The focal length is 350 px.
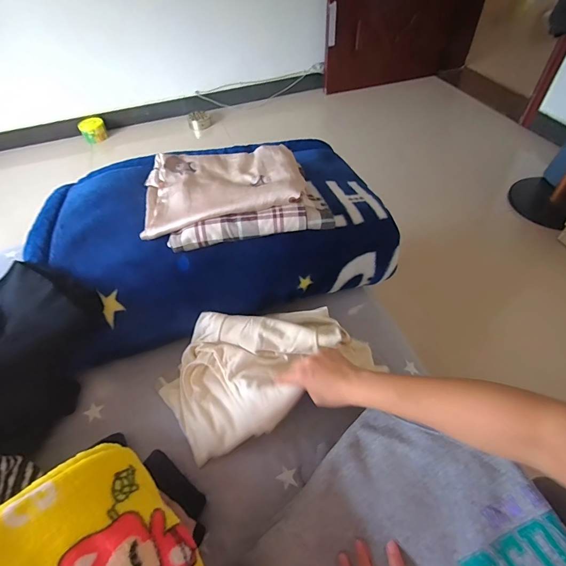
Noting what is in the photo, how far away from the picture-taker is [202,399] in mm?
561

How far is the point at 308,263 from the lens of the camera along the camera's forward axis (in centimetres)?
61.2

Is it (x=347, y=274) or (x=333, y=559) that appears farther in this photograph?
(x=347, y=274)

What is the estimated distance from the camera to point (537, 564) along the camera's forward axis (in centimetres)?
35.8

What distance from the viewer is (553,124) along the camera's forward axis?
77.39 inches

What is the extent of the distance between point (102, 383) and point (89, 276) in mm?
186

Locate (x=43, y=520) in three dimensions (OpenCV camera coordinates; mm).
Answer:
(-218, 217, 316)

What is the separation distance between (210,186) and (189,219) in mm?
95

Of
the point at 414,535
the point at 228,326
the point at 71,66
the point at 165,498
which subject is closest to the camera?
the point at 414,535

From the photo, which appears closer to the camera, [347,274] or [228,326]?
[228,326]

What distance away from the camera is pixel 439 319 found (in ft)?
6.728

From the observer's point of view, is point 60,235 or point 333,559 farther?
point 60,235

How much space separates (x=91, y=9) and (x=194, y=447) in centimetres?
255.2

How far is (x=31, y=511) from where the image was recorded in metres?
0.319

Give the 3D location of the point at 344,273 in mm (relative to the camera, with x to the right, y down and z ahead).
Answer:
(115, -17, 644)

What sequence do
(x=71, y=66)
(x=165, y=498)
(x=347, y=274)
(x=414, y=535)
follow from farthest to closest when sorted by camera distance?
(x=71, y=66)
(x=347, y=274)
(x=165, y=498)
(x=414, y=535)

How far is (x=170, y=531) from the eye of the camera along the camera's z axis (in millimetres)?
344

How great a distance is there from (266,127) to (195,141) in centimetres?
48.4

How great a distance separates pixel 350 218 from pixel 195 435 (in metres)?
0.452

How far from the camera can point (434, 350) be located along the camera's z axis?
2.085 metres

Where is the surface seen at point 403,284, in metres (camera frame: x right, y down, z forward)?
(0.763, 0.012, 2.187)

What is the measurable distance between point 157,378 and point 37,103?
91.43 inches

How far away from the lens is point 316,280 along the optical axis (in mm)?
627
